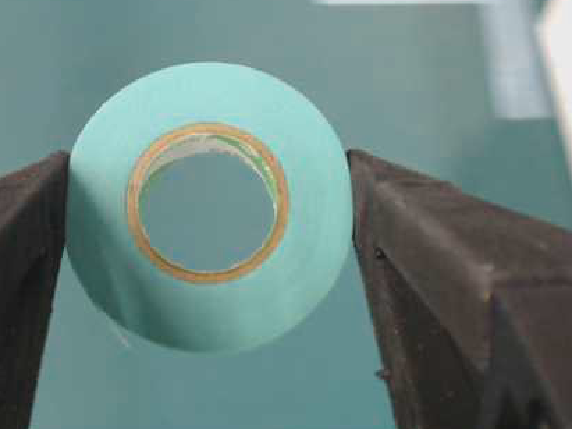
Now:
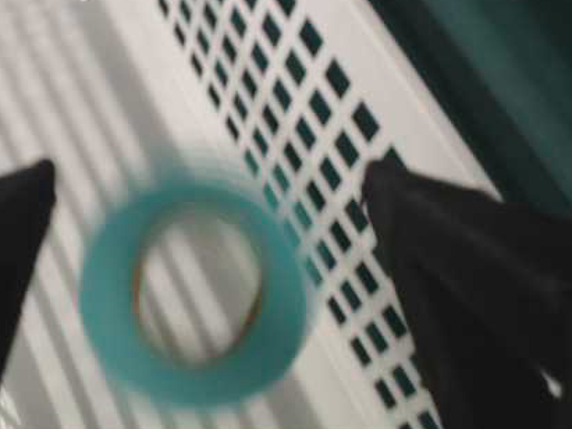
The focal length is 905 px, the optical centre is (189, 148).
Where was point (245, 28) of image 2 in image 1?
out of view
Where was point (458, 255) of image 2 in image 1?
on the gripper
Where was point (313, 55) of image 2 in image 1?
out of view
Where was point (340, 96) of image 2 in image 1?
out of view
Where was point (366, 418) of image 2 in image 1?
out of view
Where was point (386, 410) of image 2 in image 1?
out of view
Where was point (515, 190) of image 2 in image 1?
out of view
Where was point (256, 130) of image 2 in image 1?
out of view
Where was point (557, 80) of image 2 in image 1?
out of view
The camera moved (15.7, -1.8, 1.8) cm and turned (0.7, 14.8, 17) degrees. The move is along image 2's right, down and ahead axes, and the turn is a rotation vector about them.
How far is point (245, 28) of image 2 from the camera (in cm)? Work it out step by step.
Same point in image 1: out of view, so can't triangulate
Estimated depth ≈ 31.5 cm
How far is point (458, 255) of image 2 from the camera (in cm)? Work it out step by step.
Same point in image 1: it moves with the camera, so can't triangulate
Estimated depth ≈ 11.3 cm
